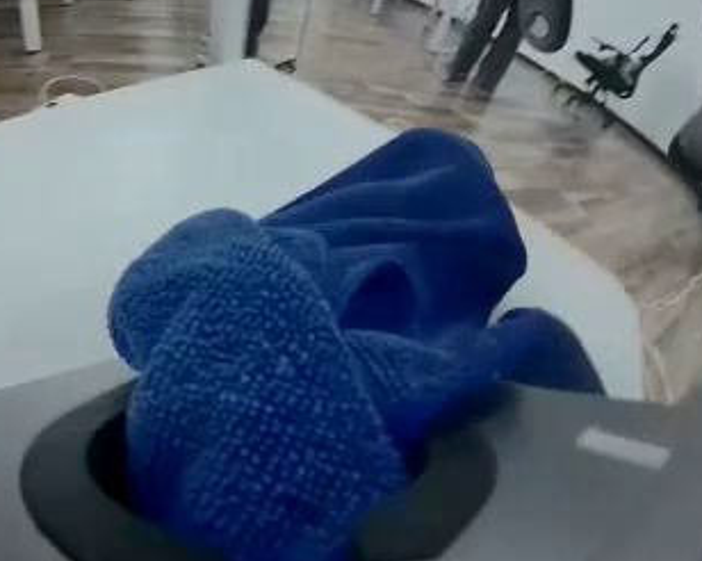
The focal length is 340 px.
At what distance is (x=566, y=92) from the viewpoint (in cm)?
319.3

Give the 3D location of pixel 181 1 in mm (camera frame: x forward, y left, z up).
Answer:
(1600, 1070, 1859)

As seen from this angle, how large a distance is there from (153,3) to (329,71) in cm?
133.8

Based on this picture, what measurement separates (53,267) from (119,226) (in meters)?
0.04

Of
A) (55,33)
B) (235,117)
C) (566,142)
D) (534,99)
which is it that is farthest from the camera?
(534,99)

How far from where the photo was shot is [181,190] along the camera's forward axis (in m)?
0.16

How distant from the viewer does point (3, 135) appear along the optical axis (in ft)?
0.40

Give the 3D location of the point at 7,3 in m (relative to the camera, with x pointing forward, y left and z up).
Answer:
(0.917, 2.000, 1.561)

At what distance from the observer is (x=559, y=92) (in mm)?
3069

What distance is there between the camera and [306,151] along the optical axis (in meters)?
0.22

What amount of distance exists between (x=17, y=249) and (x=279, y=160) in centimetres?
15.4

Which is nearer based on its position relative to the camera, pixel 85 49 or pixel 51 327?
pixel 51 327

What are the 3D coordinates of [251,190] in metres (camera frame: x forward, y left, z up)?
(0.179, 0.054, 0.048)

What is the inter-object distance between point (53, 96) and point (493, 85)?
2.50 m

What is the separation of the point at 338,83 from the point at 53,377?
5.251 ft

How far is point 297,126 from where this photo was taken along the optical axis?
0.768ft

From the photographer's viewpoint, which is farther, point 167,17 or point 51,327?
point 167,17

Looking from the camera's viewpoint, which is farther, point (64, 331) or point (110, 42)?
point (110, 42)

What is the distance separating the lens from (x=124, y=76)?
890 millimetres

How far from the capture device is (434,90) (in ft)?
5.73

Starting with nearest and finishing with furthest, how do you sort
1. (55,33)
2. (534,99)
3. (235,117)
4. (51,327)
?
(51,327), (235,117), (55,33), (534,99)

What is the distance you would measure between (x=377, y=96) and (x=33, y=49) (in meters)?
1.55

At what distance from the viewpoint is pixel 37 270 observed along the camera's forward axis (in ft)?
0.34
